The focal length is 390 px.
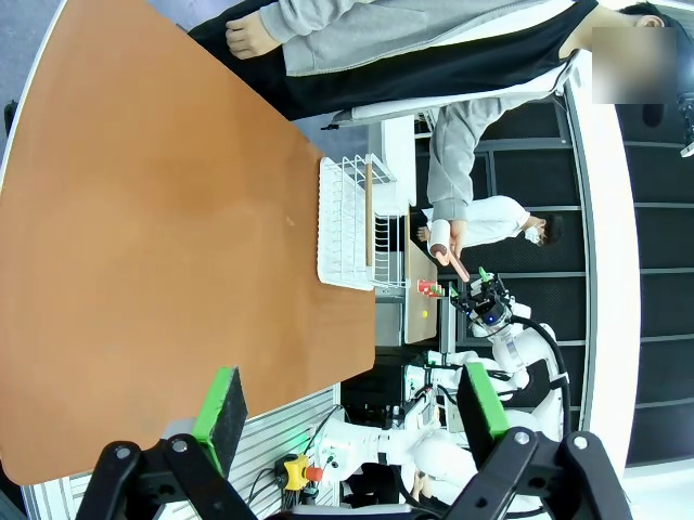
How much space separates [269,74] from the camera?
2.417 ft

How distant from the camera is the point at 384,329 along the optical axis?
225.2 centimetres

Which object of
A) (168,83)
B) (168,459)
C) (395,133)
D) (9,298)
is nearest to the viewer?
(168,459)

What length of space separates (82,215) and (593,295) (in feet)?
12.374

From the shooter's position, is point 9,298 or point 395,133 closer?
point 9,298

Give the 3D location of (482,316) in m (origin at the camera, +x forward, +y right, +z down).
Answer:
(1.017, 0.366, 0.138)

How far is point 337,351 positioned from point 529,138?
361.3 cm

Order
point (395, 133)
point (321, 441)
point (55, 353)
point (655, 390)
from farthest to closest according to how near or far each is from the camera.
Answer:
point (655, 390) > point (395, 133) > point (321, 441) > point (55, 353)

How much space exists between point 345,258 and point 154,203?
0.665 metres

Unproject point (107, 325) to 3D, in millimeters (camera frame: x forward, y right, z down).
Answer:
(388, -272, 68)

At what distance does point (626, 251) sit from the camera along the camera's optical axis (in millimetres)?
2968

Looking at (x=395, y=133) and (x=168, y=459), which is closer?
(x=168, y=459)

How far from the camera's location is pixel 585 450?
94 mm

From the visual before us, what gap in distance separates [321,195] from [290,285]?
255mm

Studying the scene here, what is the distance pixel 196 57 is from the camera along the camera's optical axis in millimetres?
521

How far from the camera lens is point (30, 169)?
29.1cm

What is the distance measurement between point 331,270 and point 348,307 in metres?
0.171

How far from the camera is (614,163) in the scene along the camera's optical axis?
3068 millimetres

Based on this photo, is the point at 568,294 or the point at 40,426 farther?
the point at 568,294

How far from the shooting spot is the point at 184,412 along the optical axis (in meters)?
0.495

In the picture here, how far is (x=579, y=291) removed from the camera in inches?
128.18

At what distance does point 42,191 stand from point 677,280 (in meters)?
4.281

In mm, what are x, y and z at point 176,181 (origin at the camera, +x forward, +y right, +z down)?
(498, -234, -116)
